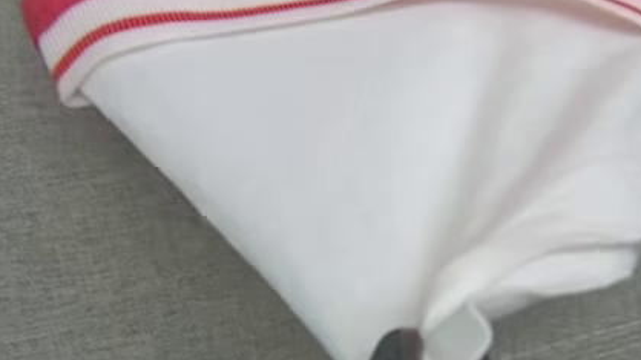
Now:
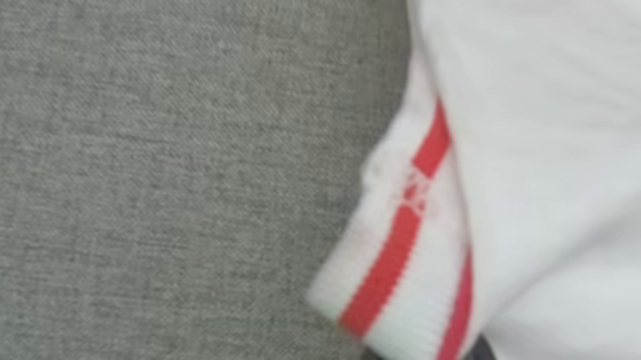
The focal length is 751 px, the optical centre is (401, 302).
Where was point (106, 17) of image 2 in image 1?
out of view
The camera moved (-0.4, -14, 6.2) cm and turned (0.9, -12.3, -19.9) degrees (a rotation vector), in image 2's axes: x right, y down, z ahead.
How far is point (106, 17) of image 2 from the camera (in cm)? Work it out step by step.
Same point in image 1: out of view, so can't triangulate
Depth: about 15.4 cm
